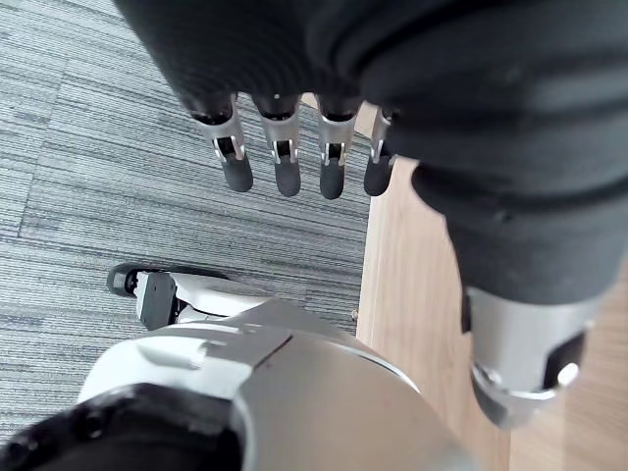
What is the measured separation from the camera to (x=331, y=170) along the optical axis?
0.517ft

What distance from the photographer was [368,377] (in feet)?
0.31

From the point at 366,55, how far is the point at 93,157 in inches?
23.62

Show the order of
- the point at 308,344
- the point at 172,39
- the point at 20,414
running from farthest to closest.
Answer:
the point at 20,414 > the point at 308,344 > the point at 172,39

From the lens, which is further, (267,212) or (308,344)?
(267,212)

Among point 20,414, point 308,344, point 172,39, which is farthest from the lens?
point 20,414

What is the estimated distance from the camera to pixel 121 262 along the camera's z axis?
1.612 ft

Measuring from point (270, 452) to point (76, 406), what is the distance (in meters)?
0.04

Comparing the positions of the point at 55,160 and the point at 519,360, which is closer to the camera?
the point at 519,360

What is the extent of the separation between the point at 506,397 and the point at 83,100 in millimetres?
667

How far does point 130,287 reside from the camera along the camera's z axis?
46.9 centimetres

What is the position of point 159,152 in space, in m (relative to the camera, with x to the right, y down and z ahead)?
(-0.287, -0.160, 0.524)

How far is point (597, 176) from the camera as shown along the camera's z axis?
0.118 feet

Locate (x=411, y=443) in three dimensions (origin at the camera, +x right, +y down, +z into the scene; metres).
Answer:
(0.024, 0.053, 0.080)

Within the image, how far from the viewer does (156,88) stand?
53.1 centimetres

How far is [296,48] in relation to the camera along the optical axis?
5.0cm

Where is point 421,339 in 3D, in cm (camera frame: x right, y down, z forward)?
(19.5, 18.8, 59.1)

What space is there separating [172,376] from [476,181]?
79mm

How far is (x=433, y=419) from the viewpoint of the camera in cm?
9.6

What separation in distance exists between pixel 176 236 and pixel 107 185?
0.13m

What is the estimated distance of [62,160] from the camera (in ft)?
1.56

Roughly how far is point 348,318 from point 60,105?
2.054 ft

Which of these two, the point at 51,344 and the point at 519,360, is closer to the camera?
the point at 519,360
